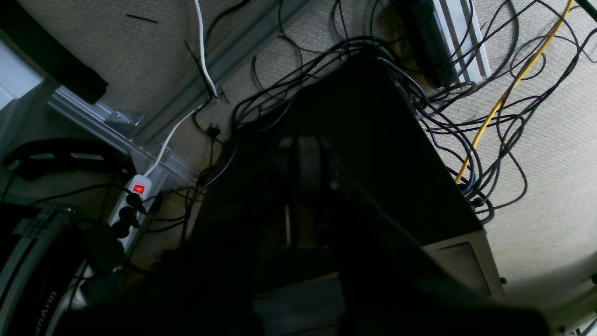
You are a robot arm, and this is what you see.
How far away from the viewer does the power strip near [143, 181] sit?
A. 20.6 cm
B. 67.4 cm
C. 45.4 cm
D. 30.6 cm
B
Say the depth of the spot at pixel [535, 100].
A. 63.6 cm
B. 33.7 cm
A
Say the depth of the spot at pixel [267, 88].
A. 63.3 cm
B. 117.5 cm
A
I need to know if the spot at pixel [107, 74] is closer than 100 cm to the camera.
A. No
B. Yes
B
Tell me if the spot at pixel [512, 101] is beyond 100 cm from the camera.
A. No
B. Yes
A
